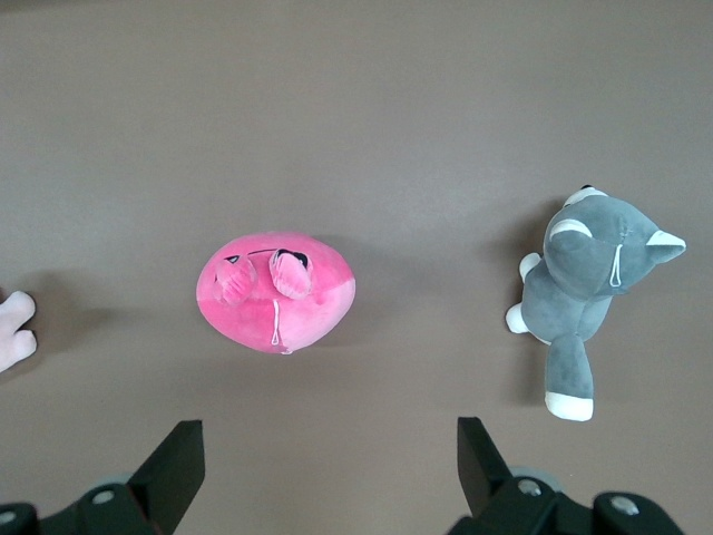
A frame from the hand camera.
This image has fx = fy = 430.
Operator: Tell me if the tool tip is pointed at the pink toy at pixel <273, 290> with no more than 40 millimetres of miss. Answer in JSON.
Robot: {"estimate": false}
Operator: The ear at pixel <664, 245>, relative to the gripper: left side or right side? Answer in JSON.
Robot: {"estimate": "right"}
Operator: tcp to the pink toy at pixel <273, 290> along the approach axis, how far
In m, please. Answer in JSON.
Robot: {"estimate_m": 0.294}
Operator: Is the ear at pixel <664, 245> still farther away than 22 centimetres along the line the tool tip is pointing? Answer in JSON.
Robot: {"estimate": true}
